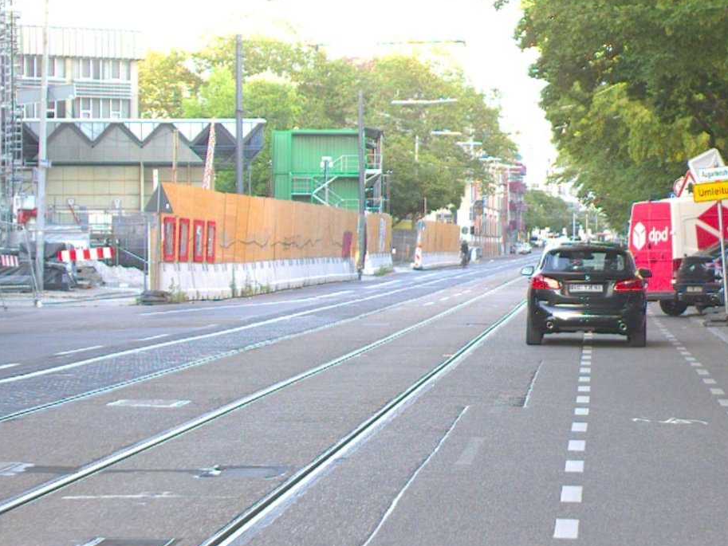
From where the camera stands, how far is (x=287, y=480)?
16.4 m

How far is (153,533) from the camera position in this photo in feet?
43.7

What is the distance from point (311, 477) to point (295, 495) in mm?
1012

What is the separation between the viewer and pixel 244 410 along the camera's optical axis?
2280 cm

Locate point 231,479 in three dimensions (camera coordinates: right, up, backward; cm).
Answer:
(-79, -122, -1633)

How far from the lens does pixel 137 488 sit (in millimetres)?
15856

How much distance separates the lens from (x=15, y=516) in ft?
46.6

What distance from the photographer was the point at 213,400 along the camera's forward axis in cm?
2398

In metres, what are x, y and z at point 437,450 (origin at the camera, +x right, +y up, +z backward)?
(0.50, -1.21, -18.65)

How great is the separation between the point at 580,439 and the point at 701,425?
1.90 meters

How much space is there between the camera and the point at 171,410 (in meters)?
22.7

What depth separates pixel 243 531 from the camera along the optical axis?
13.7m

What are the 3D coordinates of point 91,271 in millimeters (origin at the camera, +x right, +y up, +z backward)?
(-6650, 30, -66910)

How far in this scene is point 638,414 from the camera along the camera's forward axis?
75.3 feet
